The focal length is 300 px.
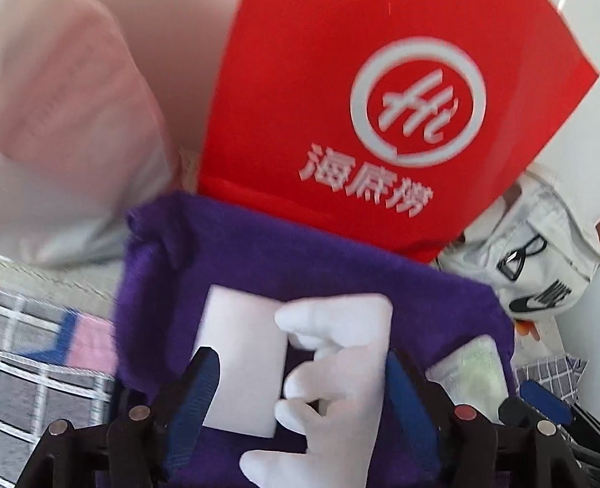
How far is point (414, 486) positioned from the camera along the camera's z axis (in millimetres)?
156

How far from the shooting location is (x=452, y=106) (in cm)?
15.0

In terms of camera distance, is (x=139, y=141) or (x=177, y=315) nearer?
(x=139, y=141)

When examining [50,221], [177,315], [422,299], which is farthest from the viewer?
[422,299]

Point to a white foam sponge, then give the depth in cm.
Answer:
(253, 356), 15.2 cm

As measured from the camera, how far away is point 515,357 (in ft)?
0.97

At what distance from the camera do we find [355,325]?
142 mm

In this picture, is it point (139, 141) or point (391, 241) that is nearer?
point (139, 141)

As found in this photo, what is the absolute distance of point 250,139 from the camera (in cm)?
17.8

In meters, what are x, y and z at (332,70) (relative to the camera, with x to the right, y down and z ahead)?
(0.017, -0.093, 0.141)

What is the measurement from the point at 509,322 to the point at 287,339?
25.0 cm

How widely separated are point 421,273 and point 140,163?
0.24 metres

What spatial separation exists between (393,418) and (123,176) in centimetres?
24.7

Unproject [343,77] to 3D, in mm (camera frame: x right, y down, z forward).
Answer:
(23, -90, 143)

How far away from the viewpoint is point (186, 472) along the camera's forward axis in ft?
0.40

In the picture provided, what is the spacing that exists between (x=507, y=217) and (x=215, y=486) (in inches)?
12.95

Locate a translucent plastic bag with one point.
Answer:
(38, 106)

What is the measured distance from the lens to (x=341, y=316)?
0.481 ft

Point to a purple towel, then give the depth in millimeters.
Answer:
[258, 248], 220 millimeters

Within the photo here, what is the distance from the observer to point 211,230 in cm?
20.7
